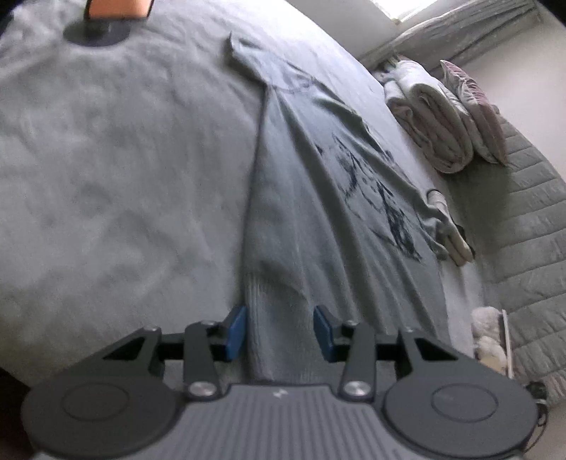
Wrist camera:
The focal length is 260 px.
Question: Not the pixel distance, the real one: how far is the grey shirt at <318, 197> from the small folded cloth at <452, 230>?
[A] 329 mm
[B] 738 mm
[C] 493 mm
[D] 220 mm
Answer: C

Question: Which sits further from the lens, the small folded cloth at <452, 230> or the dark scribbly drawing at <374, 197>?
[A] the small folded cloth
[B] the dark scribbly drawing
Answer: A

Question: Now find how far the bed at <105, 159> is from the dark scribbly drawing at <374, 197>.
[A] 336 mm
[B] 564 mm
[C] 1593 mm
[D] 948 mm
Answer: A

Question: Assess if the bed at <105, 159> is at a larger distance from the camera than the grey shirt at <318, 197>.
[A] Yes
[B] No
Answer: B

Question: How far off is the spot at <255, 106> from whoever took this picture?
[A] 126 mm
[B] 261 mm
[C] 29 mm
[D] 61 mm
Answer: B

